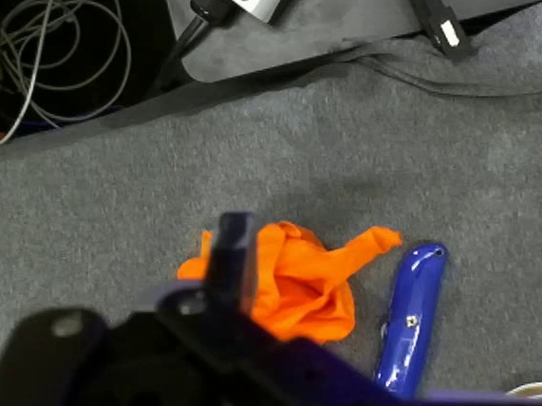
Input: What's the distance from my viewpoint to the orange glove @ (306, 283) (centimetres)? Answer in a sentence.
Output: From the lens, the orange glove @ (306, 283) is about 48.0 centimetres away.
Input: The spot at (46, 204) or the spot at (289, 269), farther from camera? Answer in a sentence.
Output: When the spot at (46, 204) and the spot at (289, 269) are compared by camera distance, the farther is the spot at (46, 204).
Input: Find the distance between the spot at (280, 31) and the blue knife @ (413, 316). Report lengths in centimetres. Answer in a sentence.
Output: The estimated distance from the blue knife @ (413, 316) to the spot at (280, 31) is 23.4 centimetres.
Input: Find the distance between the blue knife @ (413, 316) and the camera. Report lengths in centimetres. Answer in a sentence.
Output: The z-distance from the camera to the blue knife @ (413, 316) is 51.5 centimetres.
